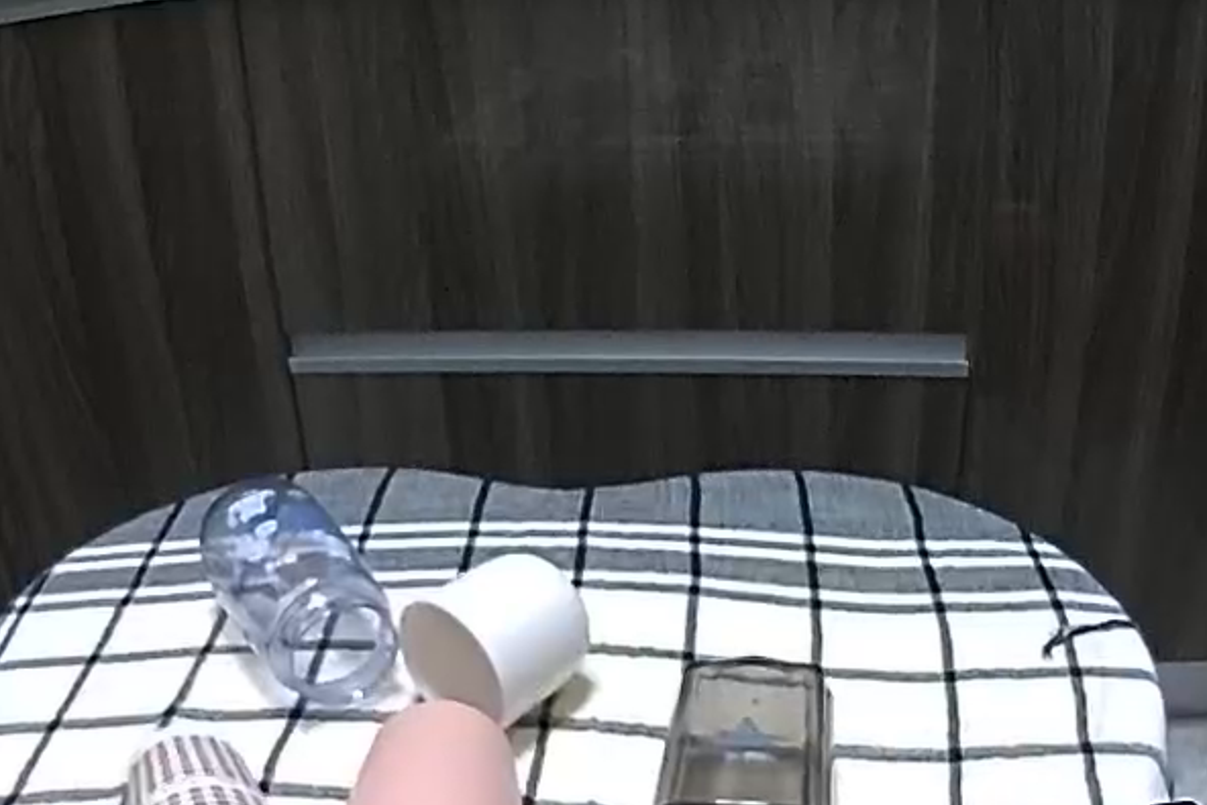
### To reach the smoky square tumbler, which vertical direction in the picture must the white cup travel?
down

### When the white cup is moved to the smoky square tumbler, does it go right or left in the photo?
right

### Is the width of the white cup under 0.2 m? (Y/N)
Y

